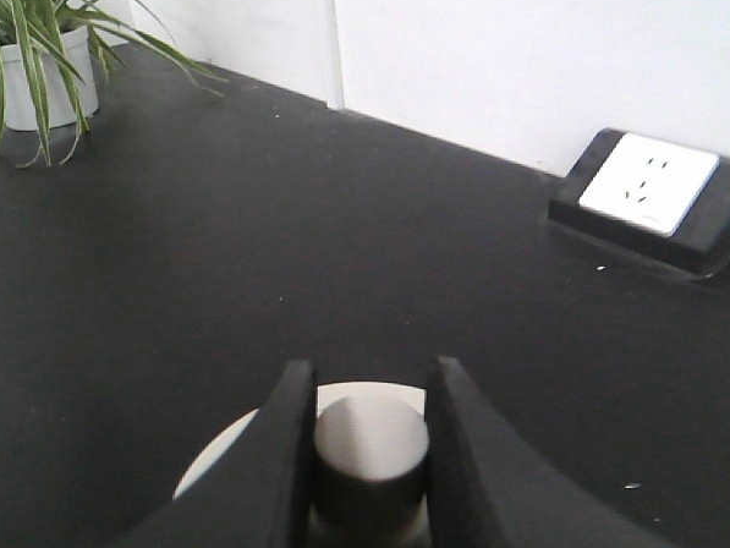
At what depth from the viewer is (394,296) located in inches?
20.01

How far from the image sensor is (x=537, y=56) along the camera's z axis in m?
0.63

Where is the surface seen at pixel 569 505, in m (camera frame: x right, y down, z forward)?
(0.024, 0.027, 0.073)

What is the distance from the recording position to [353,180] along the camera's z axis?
70.8cm

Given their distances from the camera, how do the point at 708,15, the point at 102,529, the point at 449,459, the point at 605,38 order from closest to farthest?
the point at 449,459 < the point at 102,529 < the point at 708,15 < the point at 605,38

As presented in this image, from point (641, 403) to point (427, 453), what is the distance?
335mm

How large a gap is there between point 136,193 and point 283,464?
0.68m

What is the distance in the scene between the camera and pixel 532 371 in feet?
1.39

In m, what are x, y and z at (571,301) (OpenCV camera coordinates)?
(0.166, 0.022, 0.488)

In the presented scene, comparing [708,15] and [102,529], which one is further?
[708,15]

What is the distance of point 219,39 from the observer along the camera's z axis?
108.5cm

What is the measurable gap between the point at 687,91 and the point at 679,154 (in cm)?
5.5

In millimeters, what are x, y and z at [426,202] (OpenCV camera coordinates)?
(66, -77, 650)

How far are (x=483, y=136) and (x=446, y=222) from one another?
0.18 m

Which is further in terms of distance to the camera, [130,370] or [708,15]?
[708,15]

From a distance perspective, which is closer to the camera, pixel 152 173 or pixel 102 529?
pixel 102 529

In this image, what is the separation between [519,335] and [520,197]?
0.23m

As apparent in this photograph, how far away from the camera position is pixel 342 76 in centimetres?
87.7

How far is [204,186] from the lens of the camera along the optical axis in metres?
0.71

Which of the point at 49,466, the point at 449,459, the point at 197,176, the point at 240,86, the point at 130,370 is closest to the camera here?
the point at 449,459

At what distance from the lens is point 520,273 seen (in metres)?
0.53

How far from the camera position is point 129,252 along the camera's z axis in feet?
1.95

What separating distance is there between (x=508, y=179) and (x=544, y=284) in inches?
8.29
